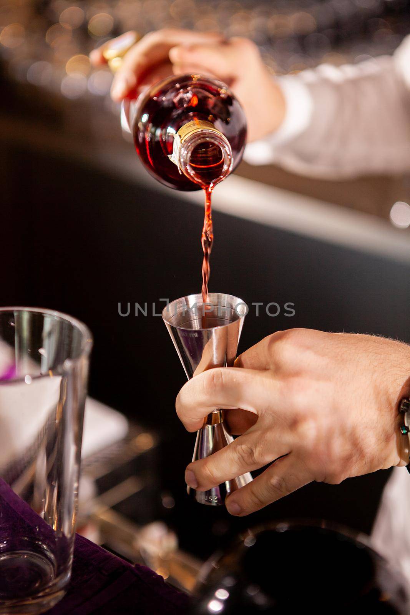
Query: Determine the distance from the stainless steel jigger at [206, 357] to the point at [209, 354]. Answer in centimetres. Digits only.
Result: 0.3
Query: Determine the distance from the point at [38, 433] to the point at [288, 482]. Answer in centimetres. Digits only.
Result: 14.0
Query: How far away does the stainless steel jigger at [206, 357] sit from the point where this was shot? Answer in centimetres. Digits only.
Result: 50.6
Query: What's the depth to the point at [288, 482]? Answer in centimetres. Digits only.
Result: 50.6
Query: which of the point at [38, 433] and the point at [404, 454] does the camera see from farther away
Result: point at [404, 454]
